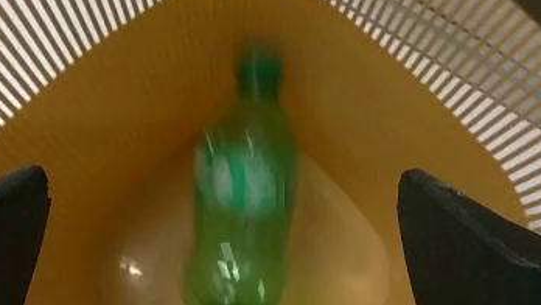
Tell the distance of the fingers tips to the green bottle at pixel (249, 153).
24.0 cm.

